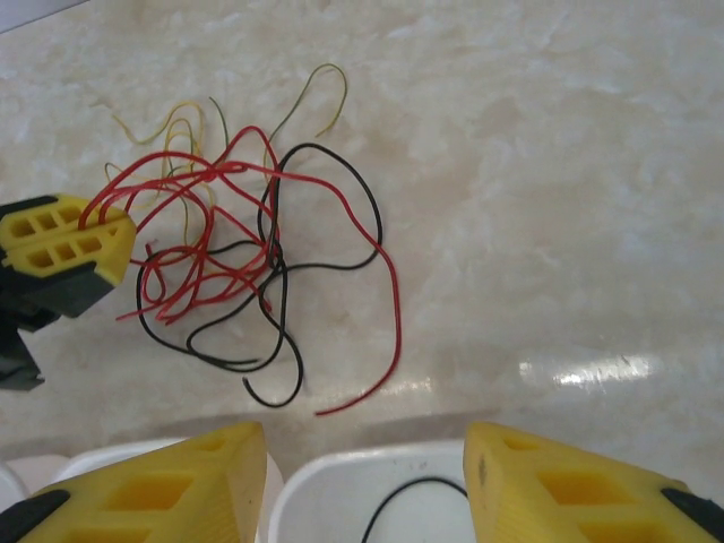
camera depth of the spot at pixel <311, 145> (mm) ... 345
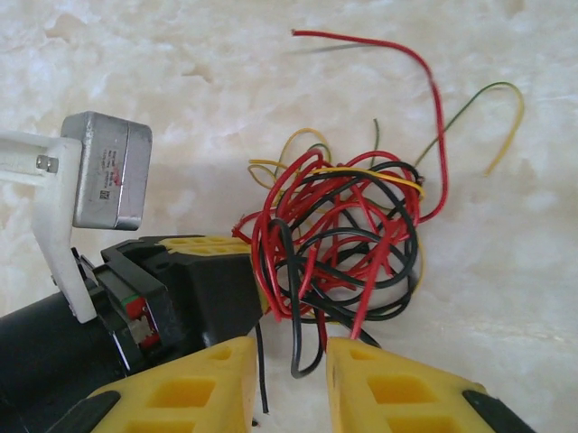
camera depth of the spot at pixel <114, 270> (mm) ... 154
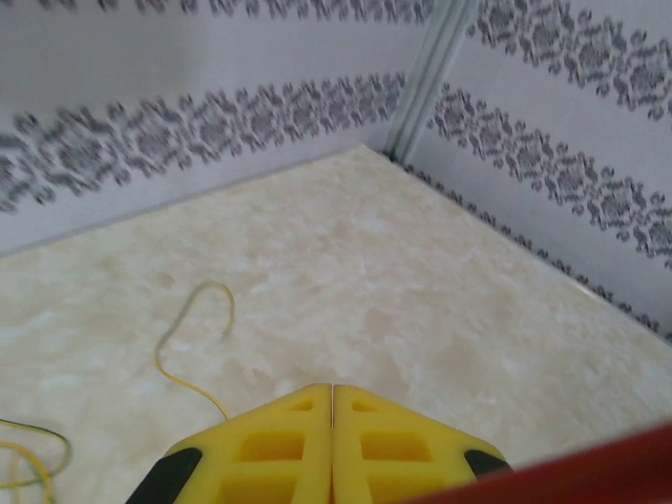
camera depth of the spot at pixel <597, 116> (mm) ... 478
